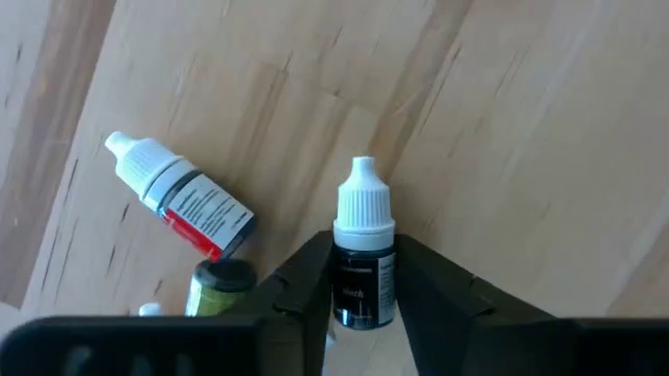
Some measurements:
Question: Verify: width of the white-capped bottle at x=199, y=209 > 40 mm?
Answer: Nope

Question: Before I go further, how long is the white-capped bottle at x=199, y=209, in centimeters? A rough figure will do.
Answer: 5

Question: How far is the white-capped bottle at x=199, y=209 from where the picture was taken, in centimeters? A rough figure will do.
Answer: 9

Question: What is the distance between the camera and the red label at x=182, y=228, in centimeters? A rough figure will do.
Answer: 9

